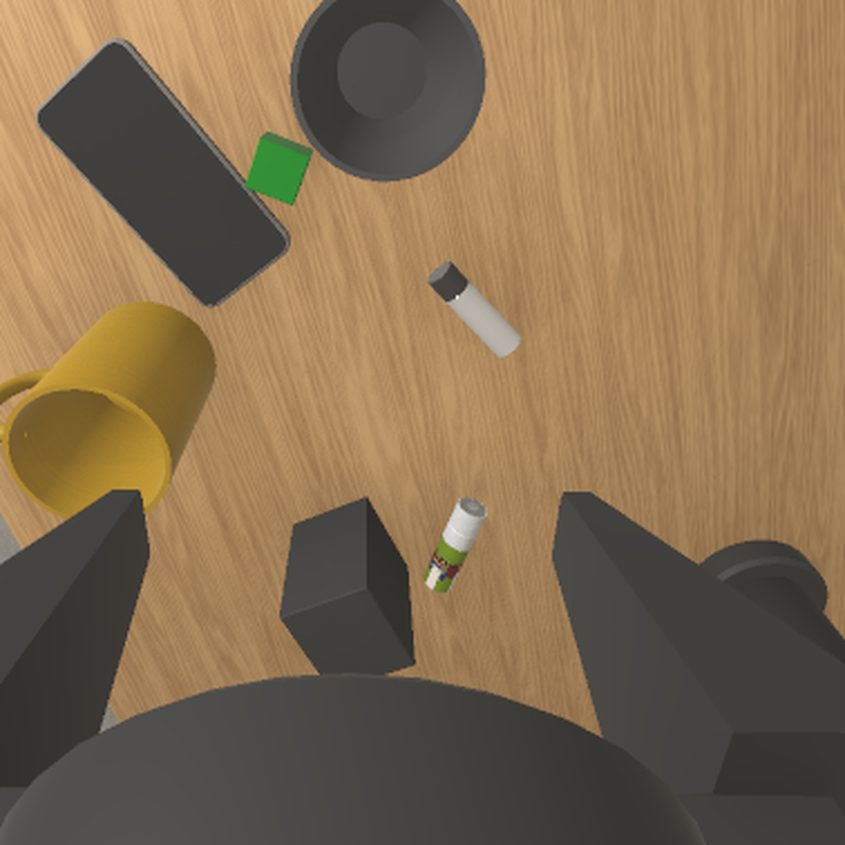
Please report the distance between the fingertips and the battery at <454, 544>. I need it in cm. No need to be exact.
~35 cm
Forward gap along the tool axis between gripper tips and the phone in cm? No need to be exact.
~27 cm
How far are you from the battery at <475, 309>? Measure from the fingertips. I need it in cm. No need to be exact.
~27 cm
